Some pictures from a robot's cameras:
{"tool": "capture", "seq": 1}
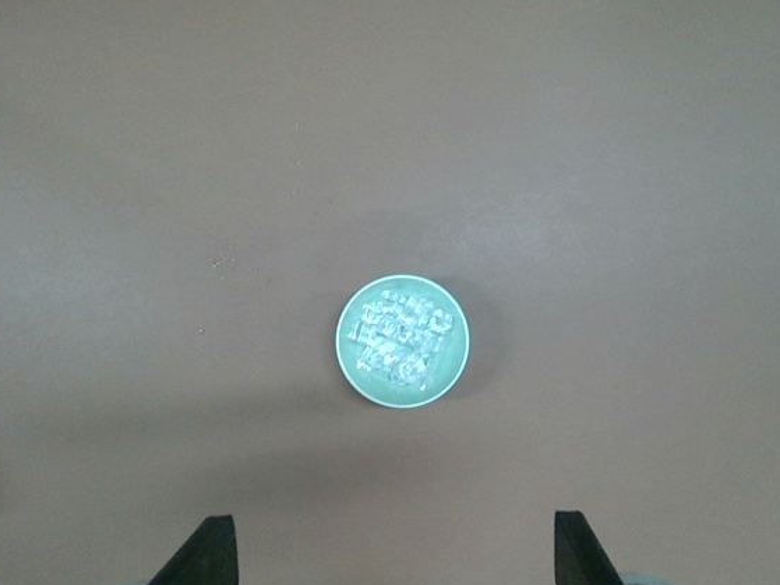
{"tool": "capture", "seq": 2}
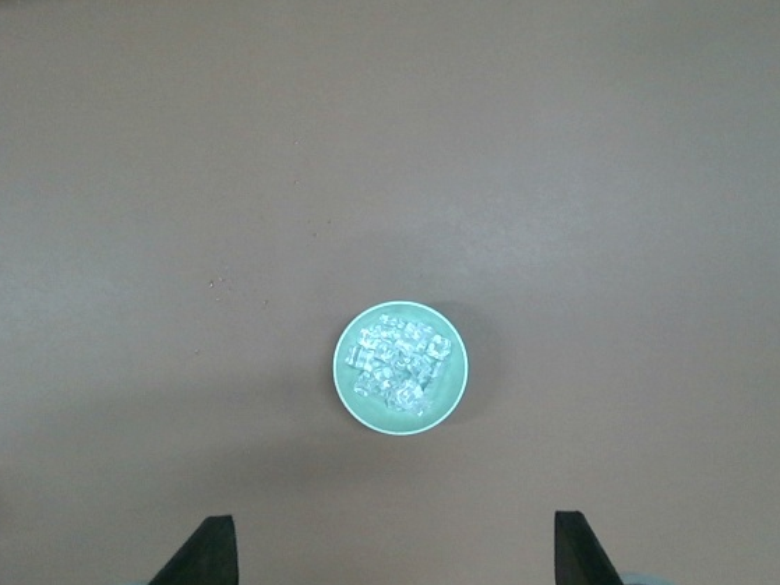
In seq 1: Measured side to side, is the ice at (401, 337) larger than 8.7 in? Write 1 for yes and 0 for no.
0

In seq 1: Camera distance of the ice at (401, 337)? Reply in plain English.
The camera is 22.6 in from the ice at (401, 337).

